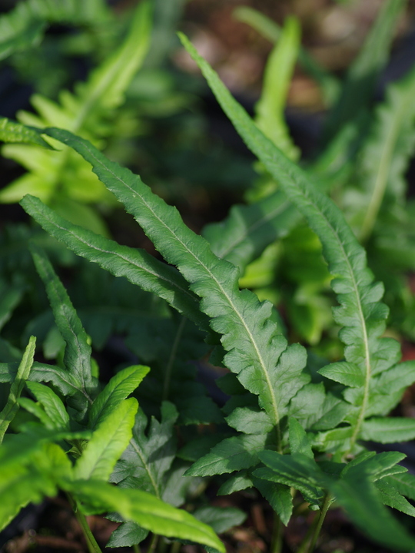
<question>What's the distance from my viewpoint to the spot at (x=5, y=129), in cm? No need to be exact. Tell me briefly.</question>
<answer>The estimated depth of the spot at (x=5, y=129) from the camera is 31 centimeters.</answer>
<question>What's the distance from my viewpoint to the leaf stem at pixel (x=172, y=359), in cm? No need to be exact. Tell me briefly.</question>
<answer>The estimated depth of the leaf stem at pixel (x=172, y=359) from the camera is 33 centimeters.</answer>
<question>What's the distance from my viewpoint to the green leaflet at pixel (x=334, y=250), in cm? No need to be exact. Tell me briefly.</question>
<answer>The estimated depth of the green leaflet at pixel (x=334, y=250) from the camera is 31 centimeters.</answer>
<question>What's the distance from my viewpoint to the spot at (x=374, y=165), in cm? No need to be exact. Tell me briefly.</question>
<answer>The estimated depth of the spot at (x=374, y=165) from the camera is 44 centimeters.</answer>
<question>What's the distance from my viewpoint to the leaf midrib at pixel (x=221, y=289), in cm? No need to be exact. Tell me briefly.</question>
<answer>The estimated depth of the leaf midrib at pixel (x=221, y=289) from the camera is 29 centimeters.</answer>
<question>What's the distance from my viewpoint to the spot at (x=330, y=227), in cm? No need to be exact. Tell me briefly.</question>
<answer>The estimated depth of the spot at (x=330, y=227) from the camera is 31 centimeters.</answer>
